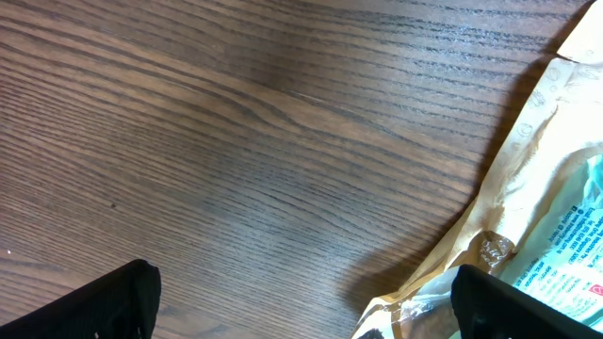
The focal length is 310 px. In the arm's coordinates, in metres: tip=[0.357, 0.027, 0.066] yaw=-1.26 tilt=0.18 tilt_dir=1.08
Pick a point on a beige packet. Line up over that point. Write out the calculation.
Beige packet: pixel (556, 136)
Spot straight below the gripper: (318, 189)
Offset right in the picture ≈ 0.101 m
Offset up in the picture ≈ 0.036 m
Picture right, in the arm's axes = (cos(yaw), sin(yaw)) = (cos(-1.26), sin(-1.26)) = (0.306, -0.952)
Picture up, in the arm's axes = (-sin(yaw), cos(yaw)) = (0.952, 0.306)
Move = offset right × picture right + offset up × picture up = 0.101 × (0.306, -0.952) + 0.036 × (0.952, 0.306) = (0.065, -0.085) m
New position = tip + move = (0.357, 0.027) + (0.065, -0.085) = (0.422, -0.058) m
Length of the move = √(0.065² + (-0.085)²) = 0.107 m
Lined up already (within 0.02 m)? 0.107 ≥ 0.02, so no
